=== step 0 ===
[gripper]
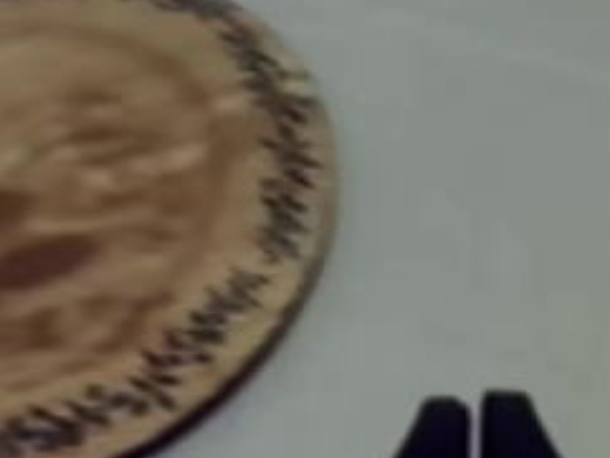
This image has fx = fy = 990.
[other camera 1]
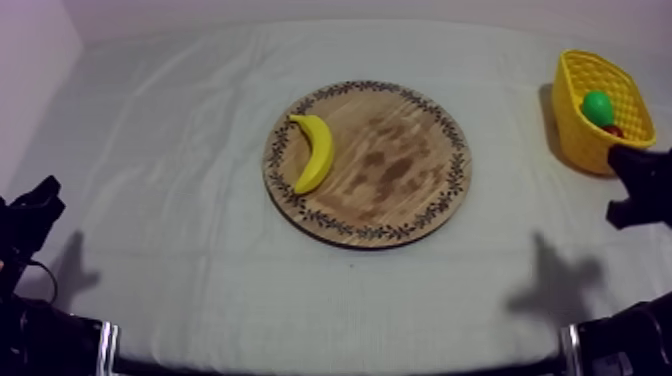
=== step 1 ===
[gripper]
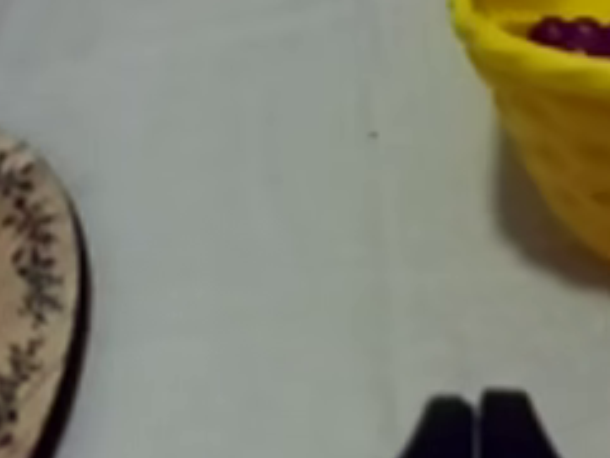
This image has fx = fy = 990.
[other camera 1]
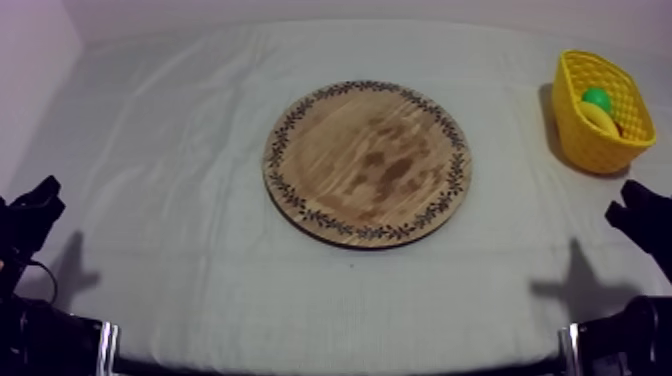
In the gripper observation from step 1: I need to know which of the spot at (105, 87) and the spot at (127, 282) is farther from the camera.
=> The spot at (105, 87).
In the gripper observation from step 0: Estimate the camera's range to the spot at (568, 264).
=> Approx. 39.3 cm.
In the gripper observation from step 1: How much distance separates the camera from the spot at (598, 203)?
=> Approx. 28.7 cm.
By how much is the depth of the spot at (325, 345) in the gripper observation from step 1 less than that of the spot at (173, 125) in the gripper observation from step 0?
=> 11.4 cm.
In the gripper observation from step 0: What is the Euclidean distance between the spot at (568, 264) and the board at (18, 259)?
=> Approx. 22.9 cm.
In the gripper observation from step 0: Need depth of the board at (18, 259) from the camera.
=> Approx. 40.4 cm.
